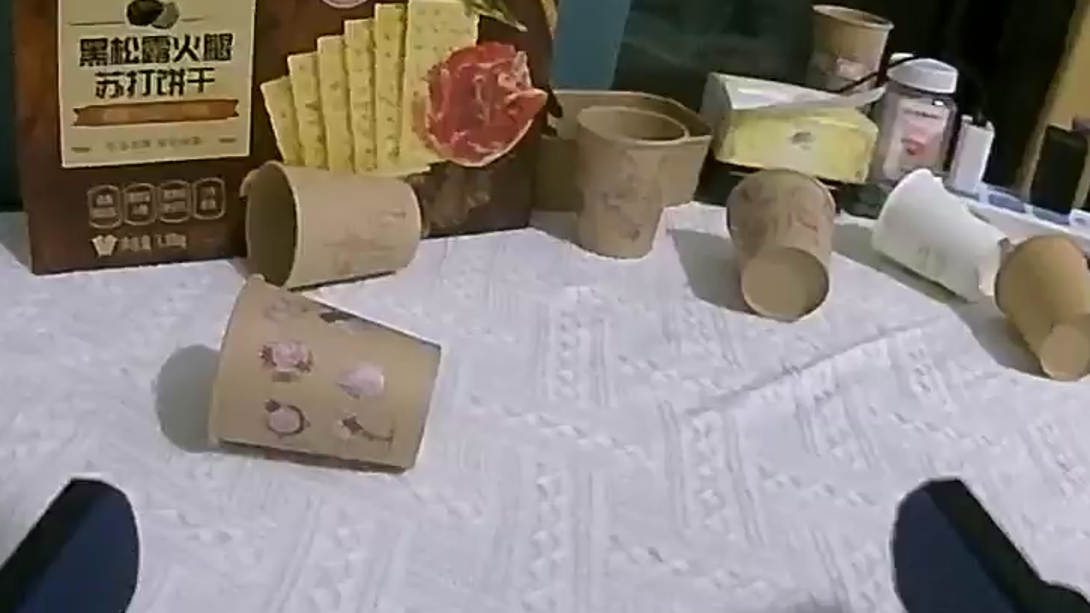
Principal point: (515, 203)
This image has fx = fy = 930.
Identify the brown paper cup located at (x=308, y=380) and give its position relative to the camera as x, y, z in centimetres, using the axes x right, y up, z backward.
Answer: [-7.8, -6.1, -34.7]
